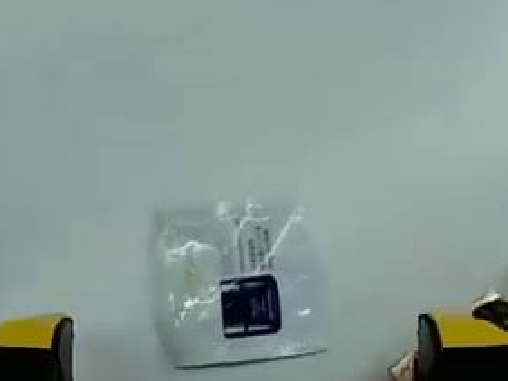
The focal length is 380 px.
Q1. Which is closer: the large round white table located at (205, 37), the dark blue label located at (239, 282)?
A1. Pretty sure it's the dark blue label.

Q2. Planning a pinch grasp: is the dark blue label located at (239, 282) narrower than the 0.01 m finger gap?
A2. no

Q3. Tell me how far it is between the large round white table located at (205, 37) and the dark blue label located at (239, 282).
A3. About 13.0 cm apart.

